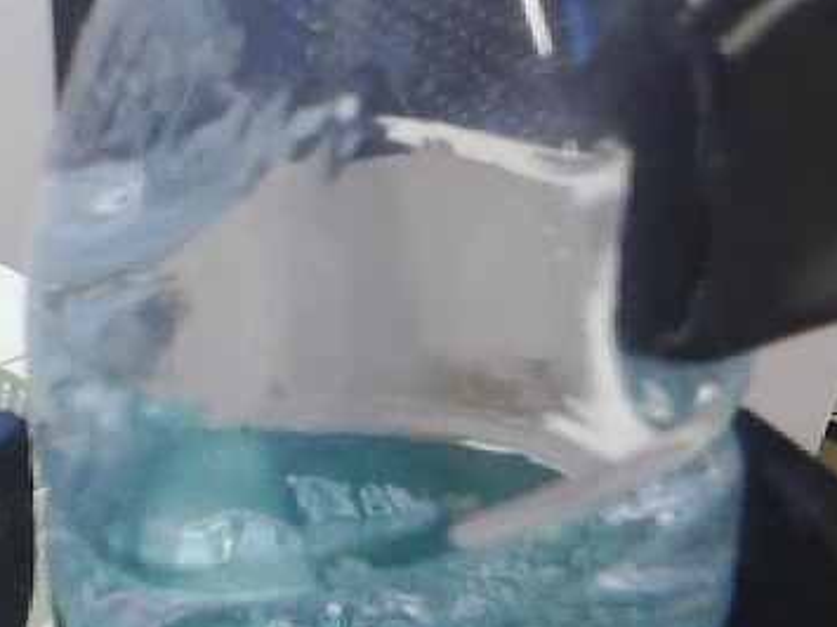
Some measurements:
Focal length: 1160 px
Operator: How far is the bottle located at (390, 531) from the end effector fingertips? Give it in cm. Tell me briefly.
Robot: The gap is 3.2 cm.
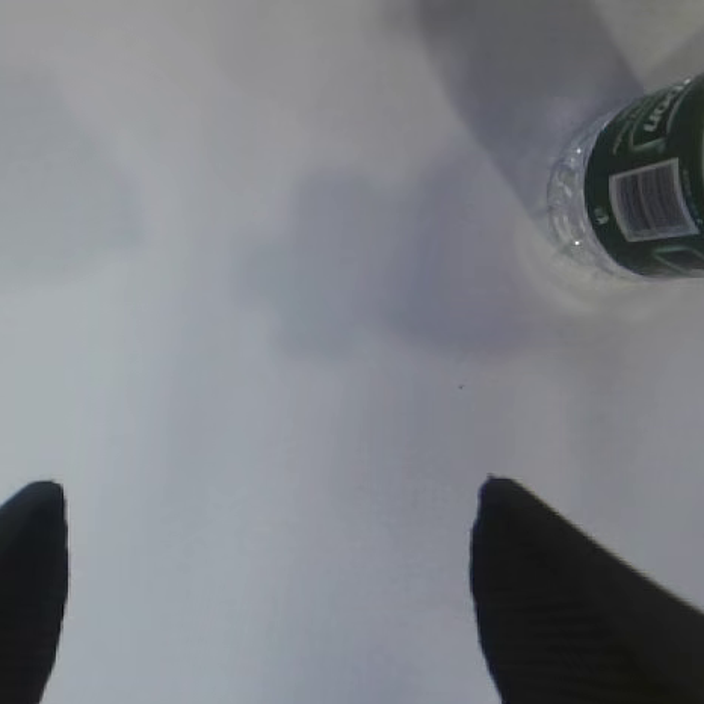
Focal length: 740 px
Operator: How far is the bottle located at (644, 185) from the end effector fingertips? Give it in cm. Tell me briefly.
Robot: The gap is 15.7 cm.
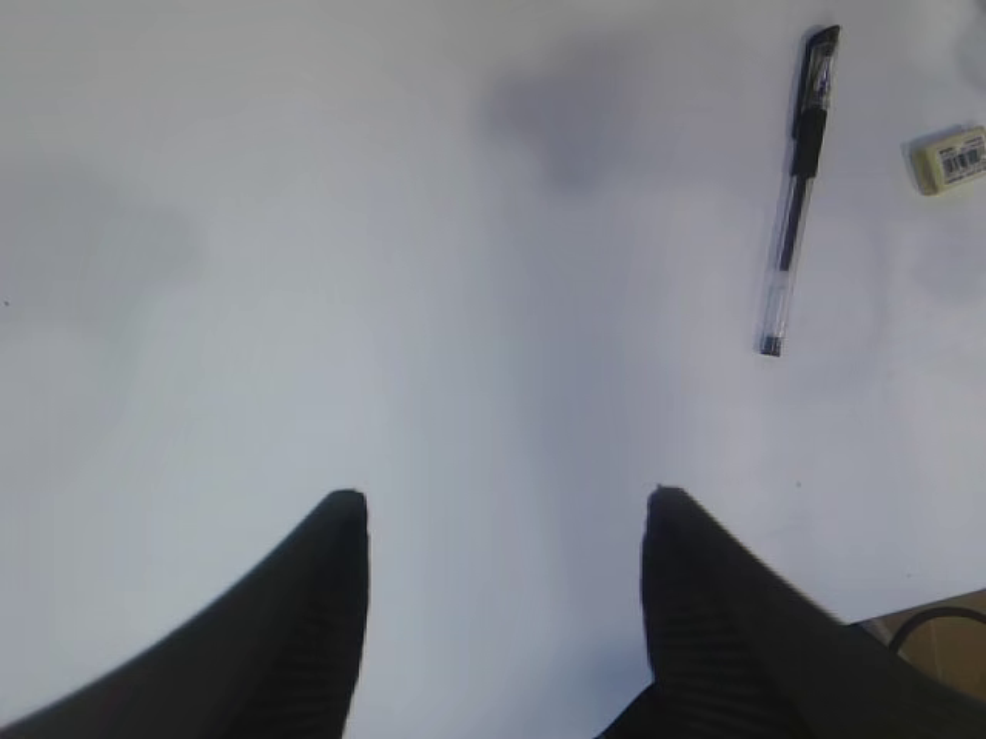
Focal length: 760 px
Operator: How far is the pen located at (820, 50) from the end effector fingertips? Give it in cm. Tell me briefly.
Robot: The gap is 31.4 cm.
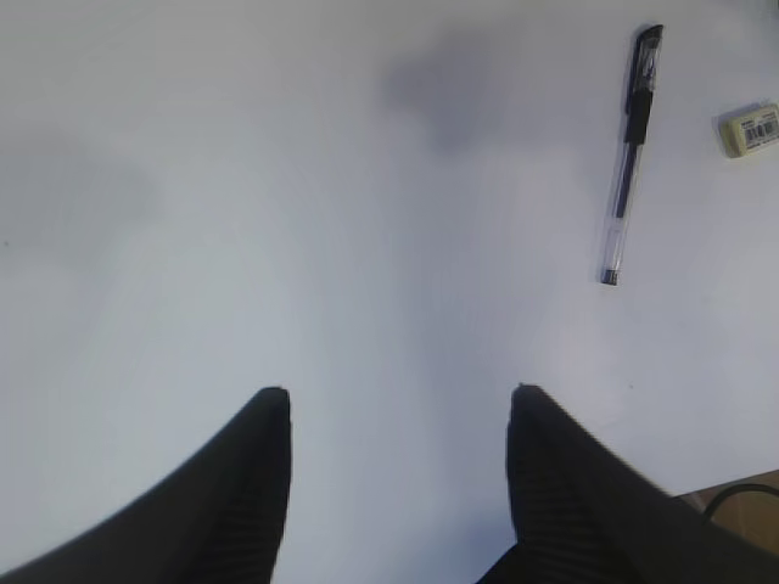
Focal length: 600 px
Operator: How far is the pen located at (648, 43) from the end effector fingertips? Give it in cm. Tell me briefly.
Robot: The gap is 31.4 cm.
